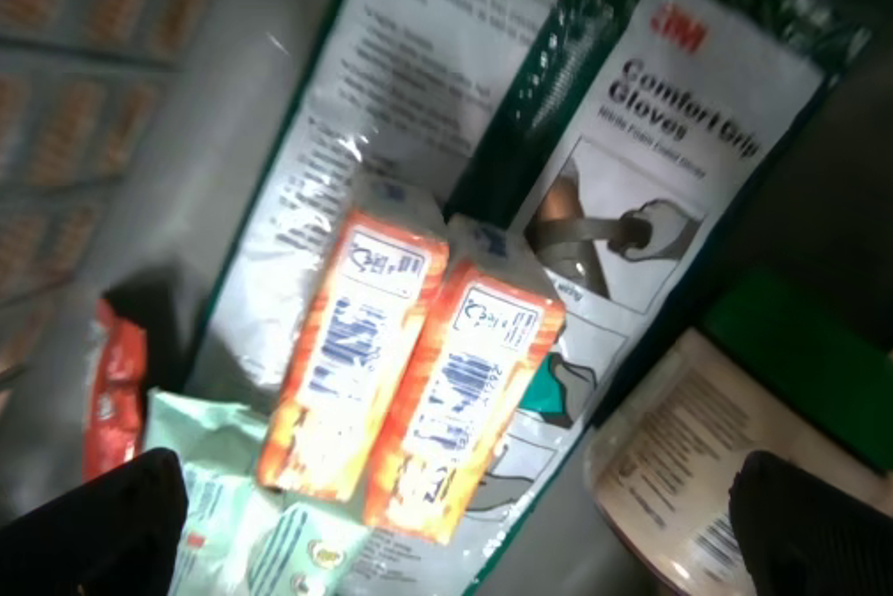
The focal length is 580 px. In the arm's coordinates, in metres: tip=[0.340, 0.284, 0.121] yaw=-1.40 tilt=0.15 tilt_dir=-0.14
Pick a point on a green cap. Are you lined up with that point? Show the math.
Green cap: at (824, 372)
Where the gripper would land: (441, 376)
Error right in the picture ≈ 0.098 m
Error up in the picture ≈ -0.005 m
Picture right, in the arm's axes = (cos(yaw), sin(yaw)) = (cos(-1.40), sin(-1.40)) = (0.170, -0.985)
Picture up, in the arm's axes = (-sin(yaw), cos(yaw)) = (0.985, 0.170)
Move = error right × picture right + error up × picture up = 0.098 × (0.170, -0.985) + (-0.005) × (0.985, 0.170) = (0.012, -0.097) m
New position = tip + move = (0.340, 0.284) + (0.012, -0.097) = (0.352, 0.187) m
Length of the move = √(0.012² + (-0.097)²) = 0.098 m
Lined up (within 0.02 m)? 0.098 ≥ 0.02, so no
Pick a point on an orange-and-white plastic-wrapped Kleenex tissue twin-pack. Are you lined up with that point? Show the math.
Orange-and-white plastic-wrapped Kleenex tissue twin-pack: at (384, 275)
Where the gripper would land: (441, 376)
Error right in the picture ≈ -0.013 m
Error up in the picture ≈ 0.025 m
Picture right, in the arm's axes = (cos(yaw), sin(yaw)) = (cos(-1.40), sin(-1.40)) = (0.170, -0.985)
Picture up, in the arm's axes = (-sin(yaw), cos(yaw)) = (0.985, 0.170)
Move = error right × picture right + error up × picture up = -0.013 × (0.170, -0.985) + 0.025 × (0.985, 0.170) = (0.022, 0.017) m
New position = tip + move = (0.340, 0.284) + (0.022, 0.017) = (0.362, 0.301) m
Length of the move = √(0.022² + 0.017²) = 0.028 m
Lined up (within 0.02 m)? 0.028 ≥ 0.02, so no
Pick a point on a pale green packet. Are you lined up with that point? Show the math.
Pale green packet: at (269, 543)
Where the gripper would land: (441, 376)
Error right in the picture ≈ -0.055 m
Error up in the picture ≈ -0.076 m
Picture right, in the arm's axes = (cos(yaw), sin(yaw)) = (cos(-1.40), sin(-1.40)) = (0.170, -0.985)
Picture up, in the arm's axes = (-sin(yaw), cos(yaw)) = (0.985, 0.170)
Move = error right × picture right + error up × picture up = -0.055 × (0.170, -0.985) + (-0.076) × (0.985, 0.170) = (-0.084, 0.041) m
New position = tip + move = (0.340, 0.284) + (-0.084, 0.041) = (0.256, 0.325) m
Length of the move = √((-0.084)² + 0.041²) = 0.093 m
Lined up (within 0.02 m)? 0.093 ≥ 0.02, so no
